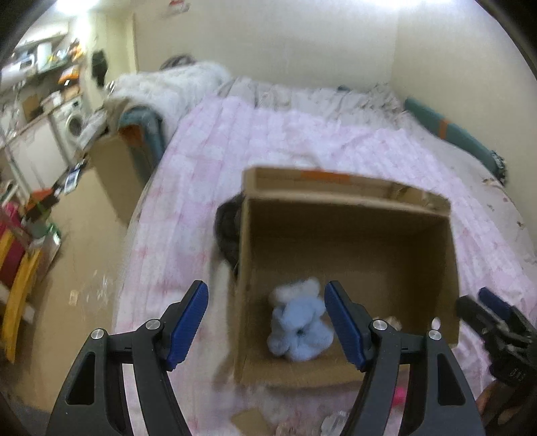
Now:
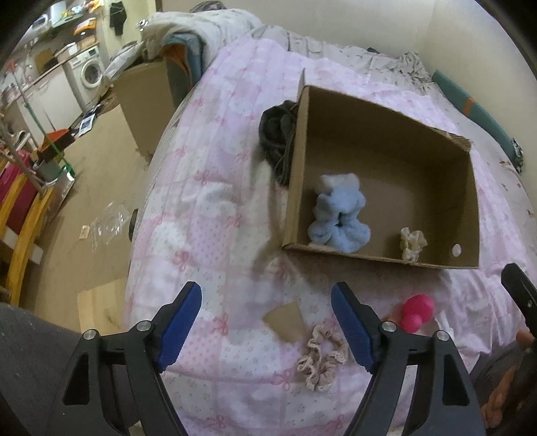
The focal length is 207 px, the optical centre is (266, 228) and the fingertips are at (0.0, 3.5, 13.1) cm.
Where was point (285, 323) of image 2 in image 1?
[250, 426]
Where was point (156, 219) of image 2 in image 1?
[128, 324]
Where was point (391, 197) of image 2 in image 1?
[360, 284]
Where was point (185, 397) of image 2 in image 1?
out of view
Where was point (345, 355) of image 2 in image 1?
out of view
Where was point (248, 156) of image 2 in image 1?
[207, 257]
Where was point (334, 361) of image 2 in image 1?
out of view
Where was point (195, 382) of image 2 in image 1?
out of view
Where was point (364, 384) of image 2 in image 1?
out of view
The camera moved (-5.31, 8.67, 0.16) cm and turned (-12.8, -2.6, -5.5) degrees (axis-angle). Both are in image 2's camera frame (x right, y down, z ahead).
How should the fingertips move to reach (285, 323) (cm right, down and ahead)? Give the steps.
Match in image 1: (250, 426)
Lens distortion: too large to triangulate
Depth: about 21.0 cm
Right of the camera: about 2.2 cm
Down from the camera: about 10.5 cm
From the fingertips = (right, down, depth) - fingertips = (2.2, 10.5, 21.0) - (0.0, 3.5, 13.1) = (2.2, 7.0, 7.9) cm
If I closed now, would that point be between the fingertips? no
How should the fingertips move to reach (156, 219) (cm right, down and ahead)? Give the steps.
Match in image 1: (128, 324)
Lens distortion: too large to triangulate
Depth: about 28.7 cm
Right of the camera: about -17.0 cm
Down from the camera: about -1.3 cm
From the fingertips = (right, down, depth) - fingertips = (-17.0, -1.3, 28.7) - (0.0, 3.5, 13.1) = (-17.0, -4.8, 15.6) cm
If I closed now, would that point be between the fingertips? no
